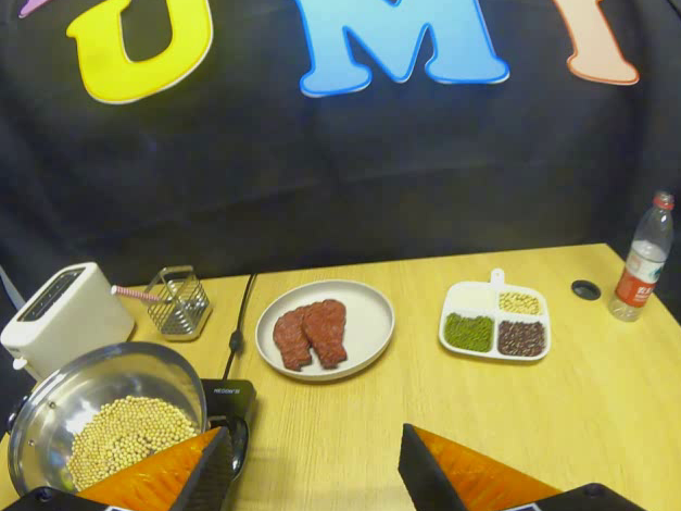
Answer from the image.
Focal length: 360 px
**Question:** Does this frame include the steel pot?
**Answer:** yes

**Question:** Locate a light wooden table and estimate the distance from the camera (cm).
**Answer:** 595,412, 29.9 cm

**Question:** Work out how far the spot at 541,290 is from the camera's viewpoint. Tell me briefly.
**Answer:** Roughly 51.9 cm.

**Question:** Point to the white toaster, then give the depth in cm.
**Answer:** 66,316, 40.4 cm

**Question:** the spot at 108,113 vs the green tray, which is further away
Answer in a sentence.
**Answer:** This photo doesn't show any green tray.

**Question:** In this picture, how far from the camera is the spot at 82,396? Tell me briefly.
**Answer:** Looks like 27.5 cm.

